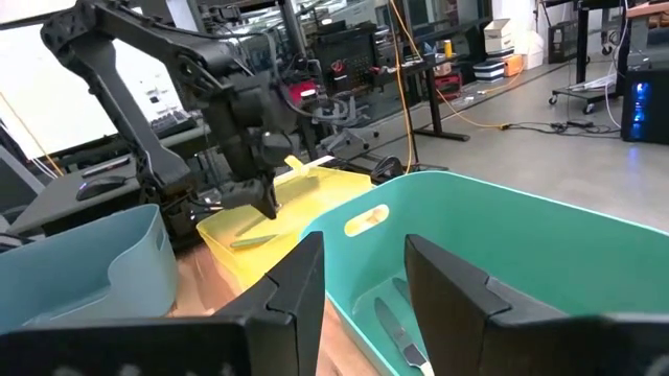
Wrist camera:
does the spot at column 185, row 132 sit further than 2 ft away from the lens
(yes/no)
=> yes
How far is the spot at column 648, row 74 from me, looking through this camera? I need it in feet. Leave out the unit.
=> 7.2
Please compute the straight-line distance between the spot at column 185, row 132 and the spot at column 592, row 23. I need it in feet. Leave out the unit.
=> 14.5
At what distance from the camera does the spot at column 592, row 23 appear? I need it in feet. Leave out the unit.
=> 11.9
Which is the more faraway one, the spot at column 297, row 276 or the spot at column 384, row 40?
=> spot at column 384, row 40
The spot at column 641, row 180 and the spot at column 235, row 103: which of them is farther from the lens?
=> spot at column 641, row 180
